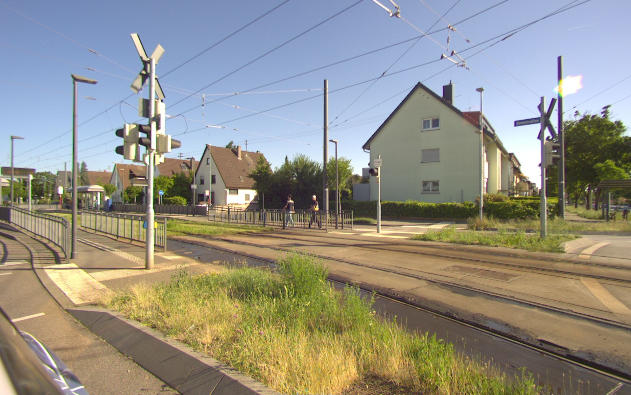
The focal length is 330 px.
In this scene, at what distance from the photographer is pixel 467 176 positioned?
89.9ft

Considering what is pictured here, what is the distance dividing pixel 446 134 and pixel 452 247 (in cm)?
2058

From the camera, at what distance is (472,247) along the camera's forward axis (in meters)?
10.2

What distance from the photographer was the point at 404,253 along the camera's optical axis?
9.12 meters

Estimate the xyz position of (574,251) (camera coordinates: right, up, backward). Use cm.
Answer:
(725, -148, -902)

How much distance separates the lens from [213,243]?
11.6 metres

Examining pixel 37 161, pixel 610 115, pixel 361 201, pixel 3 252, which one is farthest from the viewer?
pixel 37 161

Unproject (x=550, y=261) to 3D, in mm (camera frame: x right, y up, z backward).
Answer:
(5618, -1489, -7666)

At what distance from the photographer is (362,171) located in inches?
1320

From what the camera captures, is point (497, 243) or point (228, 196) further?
point (228, 196)

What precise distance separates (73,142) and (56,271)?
10.8 feet

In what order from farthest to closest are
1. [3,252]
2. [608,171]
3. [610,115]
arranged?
[610,115] → [608,171] → [3,252]

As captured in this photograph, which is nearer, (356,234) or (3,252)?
(3,252)

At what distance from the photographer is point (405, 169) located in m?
30.5

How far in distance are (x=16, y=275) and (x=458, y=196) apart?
28.2 m

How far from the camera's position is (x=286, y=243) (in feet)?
37.5

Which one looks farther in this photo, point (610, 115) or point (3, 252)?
point (610, 115)

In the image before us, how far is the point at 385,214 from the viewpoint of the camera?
85.4 feet

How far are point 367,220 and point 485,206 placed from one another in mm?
7775

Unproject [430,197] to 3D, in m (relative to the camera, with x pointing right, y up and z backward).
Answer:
(10.65, -0.14, -29.12)

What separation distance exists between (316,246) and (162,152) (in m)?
5.56

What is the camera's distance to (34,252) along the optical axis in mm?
9428

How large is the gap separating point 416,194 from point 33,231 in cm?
2672
